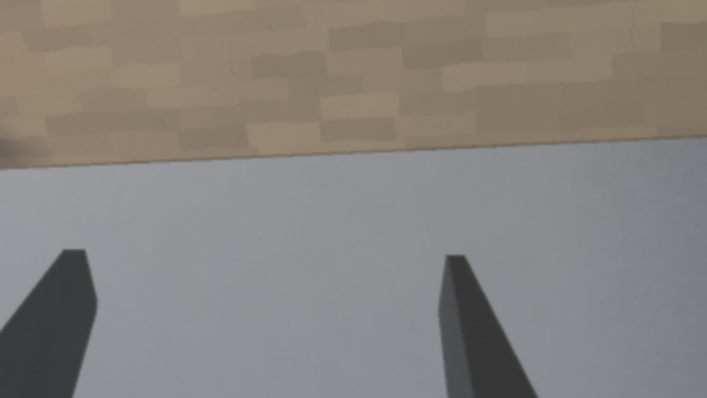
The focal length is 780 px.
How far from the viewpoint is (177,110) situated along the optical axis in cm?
38.7

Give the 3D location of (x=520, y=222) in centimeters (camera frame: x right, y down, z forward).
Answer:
(23.9, 3.3, 112.8)

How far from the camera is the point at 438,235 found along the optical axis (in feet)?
3.80

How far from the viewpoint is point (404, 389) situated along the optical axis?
125.5 cm

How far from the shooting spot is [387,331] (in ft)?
4.03

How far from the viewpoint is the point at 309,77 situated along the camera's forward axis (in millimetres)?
368

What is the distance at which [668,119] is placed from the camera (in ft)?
1.12

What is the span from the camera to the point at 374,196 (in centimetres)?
115.8

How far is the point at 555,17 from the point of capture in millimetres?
338

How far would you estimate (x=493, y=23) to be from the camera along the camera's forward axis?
0.34 meters
